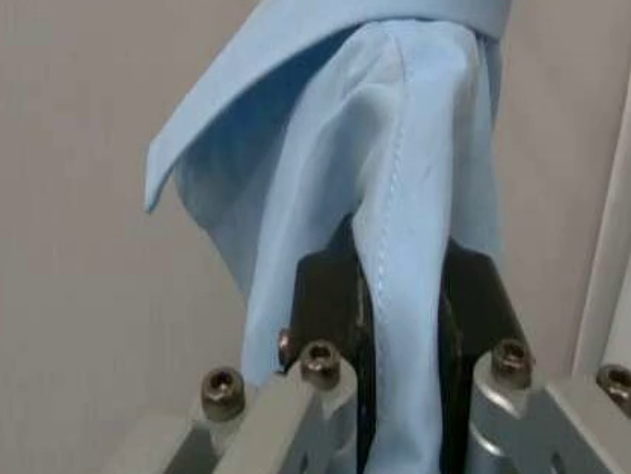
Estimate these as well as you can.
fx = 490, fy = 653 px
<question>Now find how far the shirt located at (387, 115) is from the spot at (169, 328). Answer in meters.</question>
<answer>0.36</answer>
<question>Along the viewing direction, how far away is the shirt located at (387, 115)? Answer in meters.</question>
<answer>0.13</answer>
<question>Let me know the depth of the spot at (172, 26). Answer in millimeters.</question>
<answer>411</answer>
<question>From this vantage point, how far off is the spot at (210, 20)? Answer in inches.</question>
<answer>16</answer>
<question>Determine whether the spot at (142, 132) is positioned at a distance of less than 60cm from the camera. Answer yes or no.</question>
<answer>yes</answer>
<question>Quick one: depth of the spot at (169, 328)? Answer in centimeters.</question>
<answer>45</answer>
